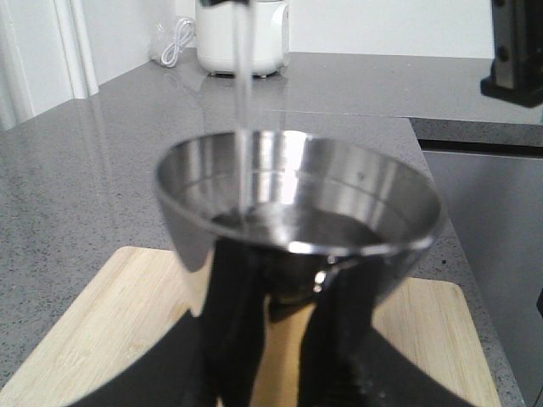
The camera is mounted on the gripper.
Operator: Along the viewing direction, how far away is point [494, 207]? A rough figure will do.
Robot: about 79 centimeters
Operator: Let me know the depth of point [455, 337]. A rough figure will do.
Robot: about 28 centimeters
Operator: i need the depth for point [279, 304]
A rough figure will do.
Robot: about 5 centimeters
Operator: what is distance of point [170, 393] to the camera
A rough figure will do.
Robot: about 6 centimeters
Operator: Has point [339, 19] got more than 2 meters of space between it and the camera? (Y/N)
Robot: N
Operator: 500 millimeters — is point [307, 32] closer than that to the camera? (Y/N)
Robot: N
